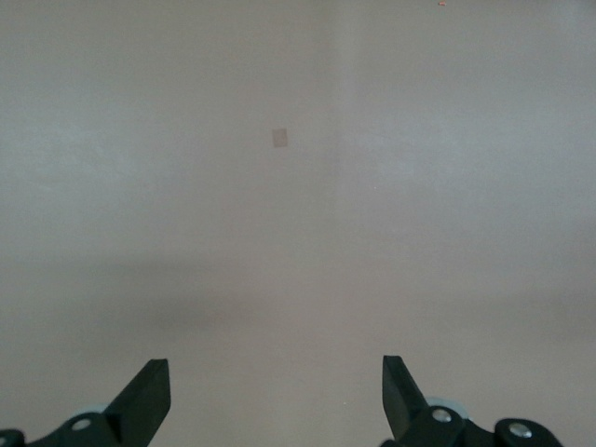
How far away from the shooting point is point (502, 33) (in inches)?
22.95

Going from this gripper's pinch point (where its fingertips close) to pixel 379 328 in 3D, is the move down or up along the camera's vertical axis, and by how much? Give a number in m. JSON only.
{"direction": "down", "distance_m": 0.112}

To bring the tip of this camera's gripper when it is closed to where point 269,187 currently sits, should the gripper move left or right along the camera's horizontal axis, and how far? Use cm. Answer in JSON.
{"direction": "left", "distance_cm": 4.1}

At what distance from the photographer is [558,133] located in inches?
23.64

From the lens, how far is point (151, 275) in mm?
607

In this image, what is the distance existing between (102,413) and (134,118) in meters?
0.563

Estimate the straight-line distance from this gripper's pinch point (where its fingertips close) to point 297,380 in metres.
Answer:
0.509

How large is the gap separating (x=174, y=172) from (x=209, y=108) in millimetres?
119

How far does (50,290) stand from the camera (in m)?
0.604

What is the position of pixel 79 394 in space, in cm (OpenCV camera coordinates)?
(-38.4, 29.0, 62.1)

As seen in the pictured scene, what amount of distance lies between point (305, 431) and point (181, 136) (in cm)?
55.4

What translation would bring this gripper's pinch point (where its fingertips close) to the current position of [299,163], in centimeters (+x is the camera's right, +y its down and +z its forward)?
(0.8, -16.8, 43.1)

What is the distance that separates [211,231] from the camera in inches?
23.72

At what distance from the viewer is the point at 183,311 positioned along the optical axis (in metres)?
0.614

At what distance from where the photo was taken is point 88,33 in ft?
1.861

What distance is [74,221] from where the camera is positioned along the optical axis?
1.950 ft

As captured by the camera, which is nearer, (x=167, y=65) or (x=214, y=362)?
(x=167, y=65)

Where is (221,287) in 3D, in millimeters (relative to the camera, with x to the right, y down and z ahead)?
(-135, 101, 612)

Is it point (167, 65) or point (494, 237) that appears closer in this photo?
point (167, 65)

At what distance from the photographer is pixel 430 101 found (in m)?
0.590

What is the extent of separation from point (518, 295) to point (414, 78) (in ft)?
1.352

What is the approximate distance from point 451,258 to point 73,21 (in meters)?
0.725

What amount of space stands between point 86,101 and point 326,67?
0.392 meters

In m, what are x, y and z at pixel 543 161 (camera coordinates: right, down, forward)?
(0.410, -0.111, 0.604)
